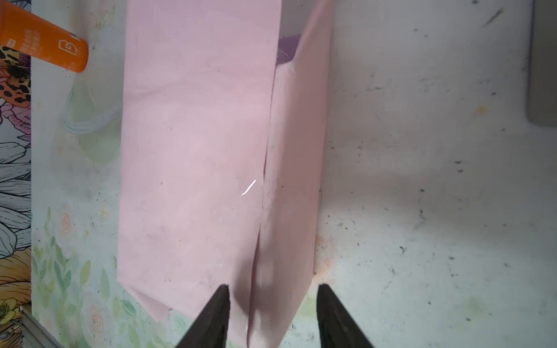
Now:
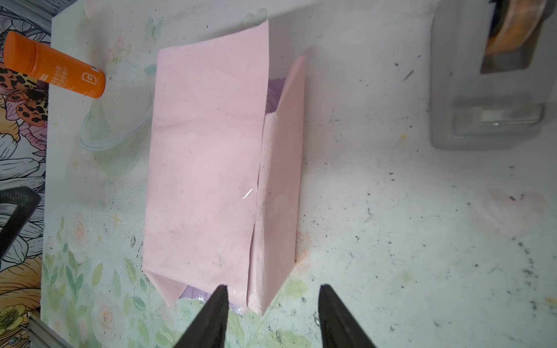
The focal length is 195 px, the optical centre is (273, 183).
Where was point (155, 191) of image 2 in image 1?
[131, 182]
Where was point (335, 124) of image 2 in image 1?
[375, 94]
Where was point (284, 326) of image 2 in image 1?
out of view
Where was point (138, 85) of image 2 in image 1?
[124, 54]
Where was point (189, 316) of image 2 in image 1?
[183, 328]
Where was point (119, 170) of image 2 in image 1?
[105, 157]
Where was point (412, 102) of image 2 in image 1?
[500, 56]
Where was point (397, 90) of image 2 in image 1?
[475, 40]
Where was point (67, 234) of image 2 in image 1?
[54, 227]
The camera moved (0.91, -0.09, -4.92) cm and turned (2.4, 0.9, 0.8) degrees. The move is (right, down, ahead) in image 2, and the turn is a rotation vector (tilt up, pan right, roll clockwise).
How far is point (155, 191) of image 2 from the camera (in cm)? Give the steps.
Same point in image 1: (131, 182)
Lens distortion: small
Without the rotation = (131, 182) rotated by (-2.4, -0.9, -0.8) degrees = (126, 192)
Parallax in x = 126 - 155 = -29 px
Pixels from centre = 126 - 273 = -147 px
Depth = (focal length × move right - pixels from centre × move ahead) / parallax = (195 × 0.91 - (-147) × (-4.92)) / (-29) = (177.45 - 723.24) / (-29) = -545.79 / (-29) = 18.8 cm
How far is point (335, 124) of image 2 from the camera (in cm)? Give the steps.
Same point in image 1: (375, 94)
Lens distortion: small
Without the rotation = (375, 94) rotated by (-2.4, -0.9, -0.8) degrees = (368, 103)
Parallax in x = 368 - 335 = 33 px
Pixels from centre = 368 - 273 = 95 px
Depth = (focal length × move right - pixels from centre × move ahead) / parallax = (195 × 0.91 - 95 × (-4.92)) / 33 = (177.45 - (-467.4)) / 33 = 644.85 / 33 = 19.5 cm
